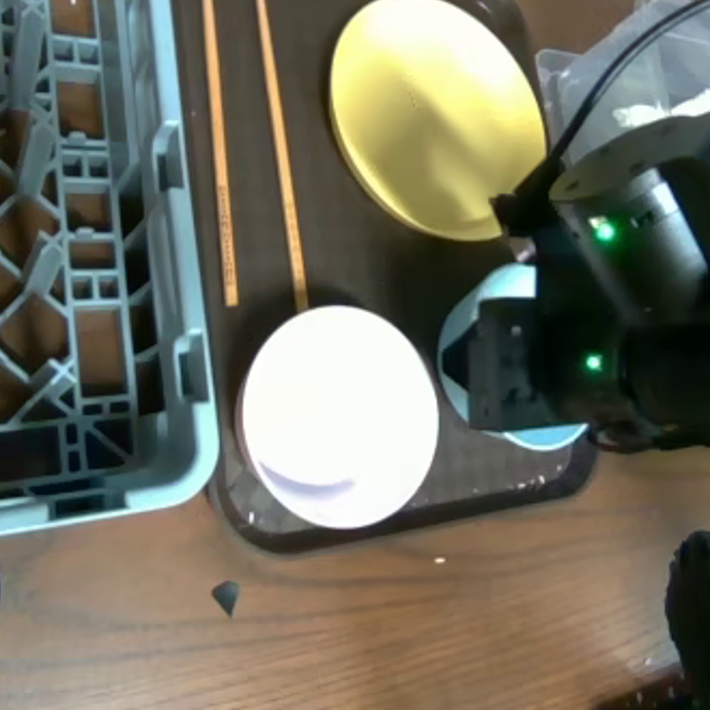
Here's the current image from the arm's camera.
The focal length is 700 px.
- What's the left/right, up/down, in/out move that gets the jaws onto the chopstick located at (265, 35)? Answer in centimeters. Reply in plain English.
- About 3.7 cm to the left, 4.1 cm up and 42.2 cm forward.
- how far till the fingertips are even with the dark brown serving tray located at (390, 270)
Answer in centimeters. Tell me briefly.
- 36.7 cm in the pointing direction.
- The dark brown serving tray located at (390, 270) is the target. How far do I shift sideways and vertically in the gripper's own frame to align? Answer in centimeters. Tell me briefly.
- It's 4.6 cm to the right and 10.2 cm down.
